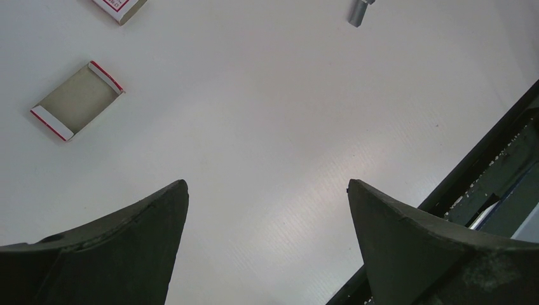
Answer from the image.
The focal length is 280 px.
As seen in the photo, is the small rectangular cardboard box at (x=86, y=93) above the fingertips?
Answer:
yes
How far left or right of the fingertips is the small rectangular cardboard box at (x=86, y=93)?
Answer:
left 16.9 centimetres
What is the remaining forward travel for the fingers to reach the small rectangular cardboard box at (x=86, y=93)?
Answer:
about 12.3 centimetres
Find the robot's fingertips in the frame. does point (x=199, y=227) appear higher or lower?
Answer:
lower
